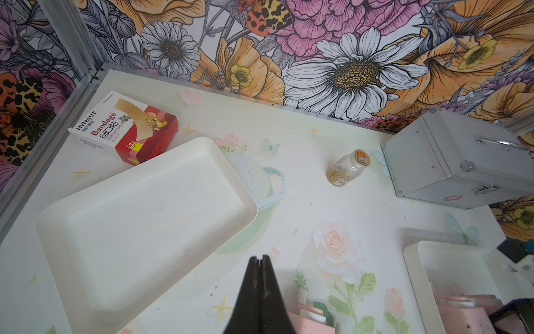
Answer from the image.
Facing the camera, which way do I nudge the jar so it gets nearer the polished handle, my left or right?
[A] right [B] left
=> B
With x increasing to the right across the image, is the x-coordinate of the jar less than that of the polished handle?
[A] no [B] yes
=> B
